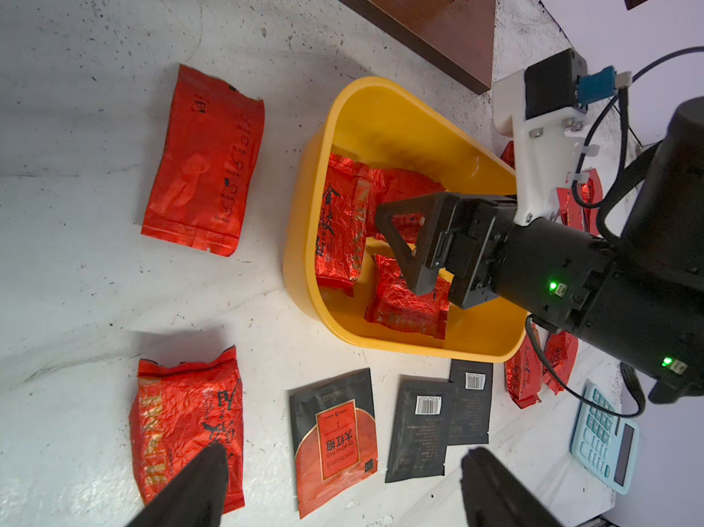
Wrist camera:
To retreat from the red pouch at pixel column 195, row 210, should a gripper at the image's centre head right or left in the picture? right
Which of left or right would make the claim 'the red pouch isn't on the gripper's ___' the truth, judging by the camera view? right
